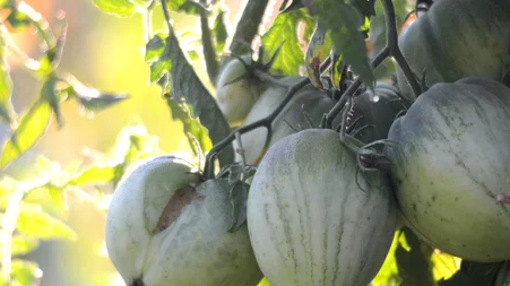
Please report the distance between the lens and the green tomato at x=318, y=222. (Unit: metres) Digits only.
0.54
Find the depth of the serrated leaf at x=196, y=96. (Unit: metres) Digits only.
0.62
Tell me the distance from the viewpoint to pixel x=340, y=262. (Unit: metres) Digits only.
0.54
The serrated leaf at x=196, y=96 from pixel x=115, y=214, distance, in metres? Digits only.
0.08
